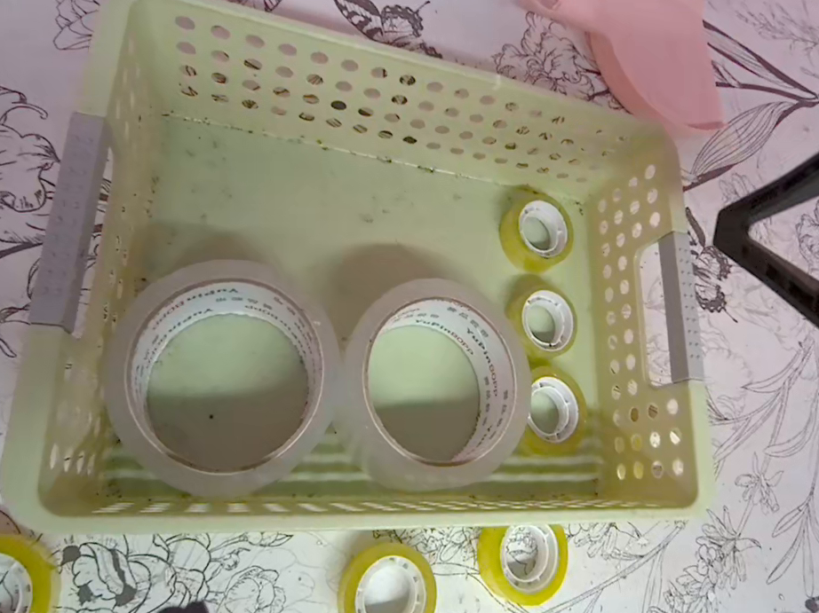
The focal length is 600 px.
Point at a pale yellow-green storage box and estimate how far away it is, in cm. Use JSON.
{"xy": [329, 155], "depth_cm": 35.7}
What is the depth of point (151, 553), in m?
0.272
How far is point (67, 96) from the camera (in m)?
0.311
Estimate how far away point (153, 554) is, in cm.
27.2
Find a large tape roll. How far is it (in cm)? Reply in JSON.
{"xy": [216, 288], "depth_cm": 27.7}
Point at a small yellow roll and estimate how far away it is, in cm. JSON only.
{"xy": [524, 580], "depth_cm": 32.9}
